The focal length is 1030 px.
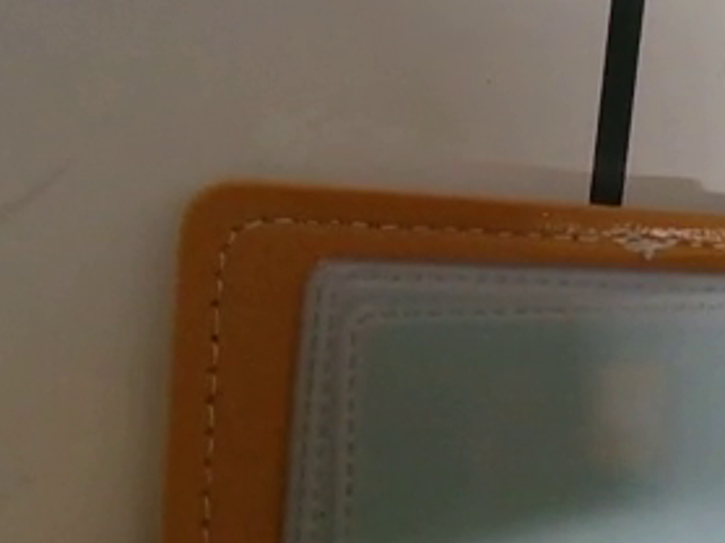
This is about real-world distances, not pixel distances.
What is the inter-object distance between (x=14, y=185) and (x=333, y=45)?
0.031 meters

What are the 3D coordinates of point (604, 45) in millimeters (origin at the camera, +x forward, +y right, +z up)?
(104, 25, 23)

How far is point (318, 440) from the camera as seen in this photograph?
97 millimetres

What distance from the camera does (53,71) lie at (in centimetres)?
9.3

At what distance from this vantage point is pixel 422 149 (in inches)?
4.00

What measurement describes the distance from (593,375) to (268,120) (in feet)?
0.133

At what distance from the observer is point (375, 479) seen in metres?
0.099

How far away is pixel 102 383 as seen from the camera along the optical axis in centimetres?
9.9

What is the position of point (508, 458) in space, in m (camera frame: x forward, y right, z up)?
(0.102, 0.015, -0.019)

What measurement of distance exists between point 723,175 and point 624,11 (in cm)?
2.2

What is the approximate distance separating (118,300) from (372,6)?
0.036 m

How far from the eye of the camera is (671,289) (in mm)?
103

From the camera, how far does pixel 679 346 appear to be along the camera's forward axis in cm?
10.4

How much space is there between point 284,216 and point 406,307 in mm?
14

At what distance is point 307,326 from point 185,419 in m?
0.014

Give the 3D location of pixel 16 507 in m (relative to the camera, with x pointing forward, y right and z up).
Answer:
(0.100, -0.031, -0.022)

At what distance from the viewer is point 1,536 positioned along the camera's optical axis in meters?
0.100

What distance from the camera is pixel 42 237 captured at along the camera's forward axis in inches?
3.76
